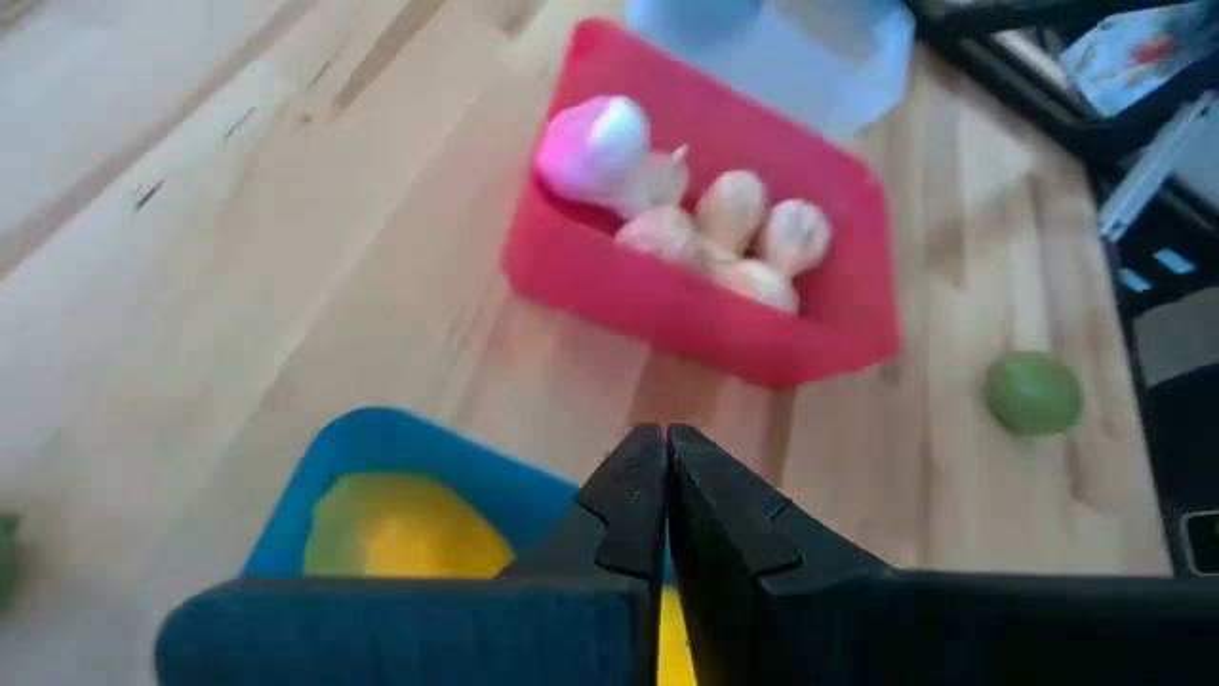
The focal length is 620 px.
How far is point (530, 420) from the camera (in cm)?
26.2
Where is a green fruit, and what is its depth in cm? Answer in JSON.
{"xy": [1035, 393], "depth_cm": 37.3}
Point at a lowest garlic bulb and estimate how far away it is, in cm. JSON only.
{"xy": [793, 237], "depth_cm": 33.2}
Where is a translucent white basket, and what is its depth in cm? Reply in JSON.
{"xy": [810, 54], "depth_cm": 37.5}
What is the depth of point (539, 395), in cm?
26.8
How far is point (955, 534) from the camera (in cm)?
34.1
